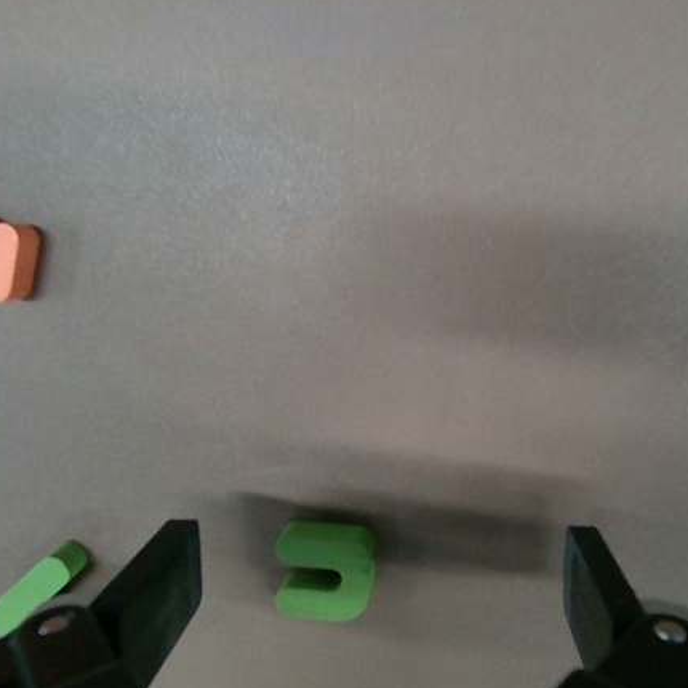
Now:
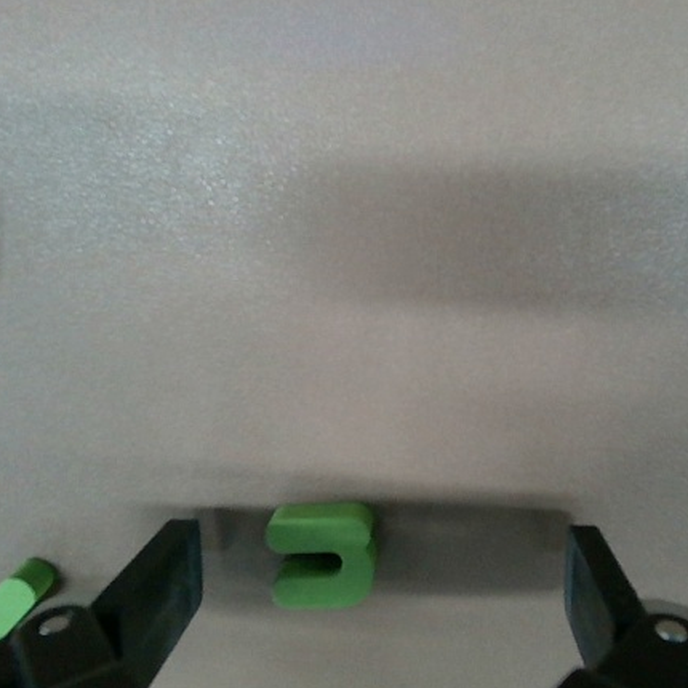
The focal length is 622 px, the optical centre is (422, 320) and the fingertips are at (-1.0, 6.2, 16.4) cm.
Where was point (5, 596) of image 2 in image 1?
[43, 572]
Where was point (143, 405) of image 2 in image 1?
[181, 416]
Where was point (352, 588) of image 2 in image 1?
[350, 604]
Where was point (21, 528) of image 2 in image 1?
[64, 513]
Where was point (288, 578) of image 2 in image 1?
[292, 589]
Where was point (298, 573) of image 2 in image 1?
[301, 586]
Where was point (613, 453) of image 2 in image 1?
[618, 483]
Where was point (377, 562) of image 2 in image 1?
[376, 581]
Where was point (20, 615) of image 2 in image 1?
[42, 599]
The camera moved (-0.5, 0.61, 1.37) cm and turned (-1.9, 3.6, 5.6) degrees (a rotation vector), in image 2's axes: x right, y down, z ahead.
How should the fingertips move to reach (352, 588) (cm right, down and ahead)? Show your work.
In image 1: (350, 604)
Lens distortion: small
Without the rotation = (350, 604) rotated by (1.9, -3.6, -5.6) degrees = (338, 589)
Shift in x = 338 - 352 = -14 px
Pixels from centre = 338 - 422 = -84 px
Depth = (focal length * move right - pixels from centre * move ahead) / shift = (622 * (-0.5) - (-84) * 1.37) / (-14) = (-311 - (-115.08)) / (-14) = -195.92 / (-14) = 14.0 cm
Right of the camera = (x - centre x) * depth / focal length = (352 - 422) * 14.0 / 622 = -1.6 cm
Down from the camera = (y - centre y) * depth / focal length = (588 - 320) * 14.0 / 622 = 6.0 cm
From the fingertips = (right, down, depth) - fingertips = (-1.6, 6.0, 14.0) - (-1.0, 6.2, 16.4) = (-0.6, -0.2, -2.4) cm
Would closing now pinch that exact spot? yes
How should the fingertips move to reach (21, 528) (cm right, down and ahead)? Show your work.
In image 1: (64, 513)
Lens distortion: small
Without the rotation = (64, 513) rotated by (1.9, -3.6, -5.6) degrees = (35, 534)
Shift in x = 35 - 21 = 14 px
Pixels from centre = 35 - 422 = -387 px
Depth = (focal length * move right - pixels from centre * move ahead) / shift = (622 * (-0.5) - (-387) * 1.37) / 14 = (-311 - (-530.19)) / 14 = 219.19 / 14 = 15.7 cm
Right of the camera: about -10.3 cm
Down from the camera: about 5.3 cm
From the fingertips = (right, down, depth) - fingertips = (-10.3, 5.3, 15.7) - (-1.0, 6.2, 16.4) = (-9.3, -0.9, -0.7) cm
Would closing now pinch that exact spot? no
